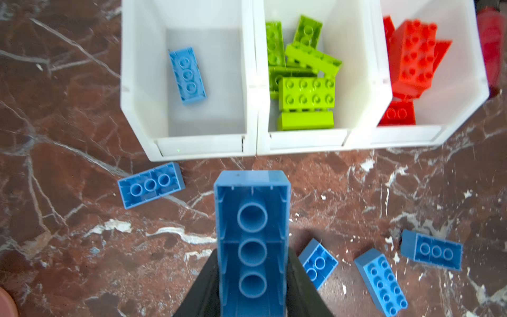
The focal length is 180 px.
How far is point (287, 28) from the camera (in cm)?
25.0
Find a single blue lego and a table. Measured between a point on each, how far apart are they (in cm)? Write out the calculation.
Single blue lego: at (187, 75), depth ≈ 23.0 cm
Table: at (95, 206), depth ≈ 21.8 cm
Difference across the image ≈ 19.1 cm
Depth difference = 23.0 − 21.8 = 1.2 cm
Straight-line distance = √(difference across the image² + depth difference²) = √(19.1² + 1.2²) = 19.1 cm
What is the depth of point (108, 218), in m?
0.218
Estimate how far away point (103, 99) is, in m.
0.230
